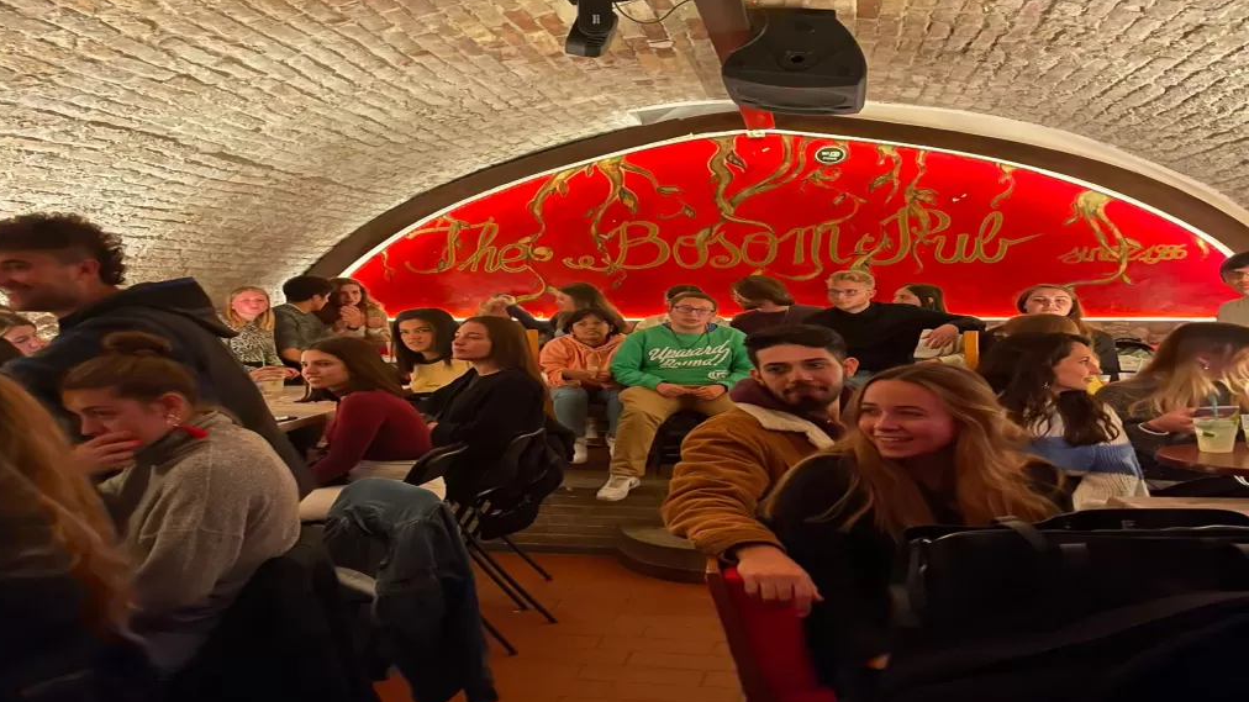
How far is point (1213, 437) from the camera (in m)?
3.242
